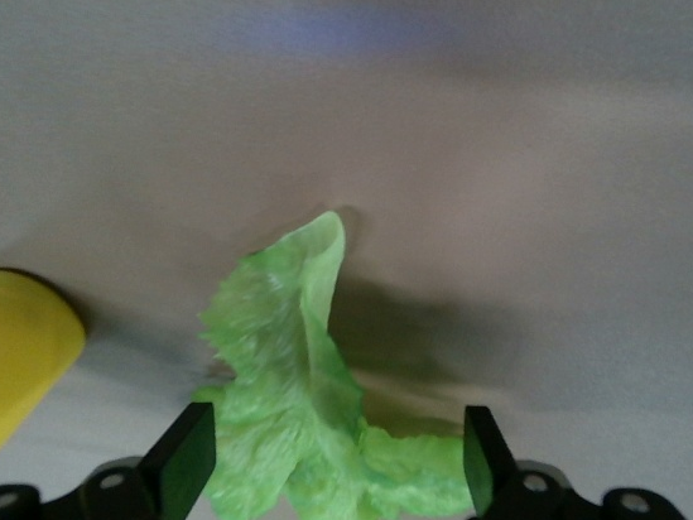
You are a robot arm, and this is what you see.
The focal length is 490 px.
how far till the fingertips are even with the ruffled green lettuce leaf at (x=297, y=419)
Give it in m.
Roughly 0.011 m
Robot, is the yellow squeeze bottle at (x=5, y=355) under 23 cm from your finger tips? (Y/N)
Y
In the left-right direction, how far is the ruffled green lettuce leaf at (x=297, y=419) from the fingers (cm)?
Left by 1.7 cm
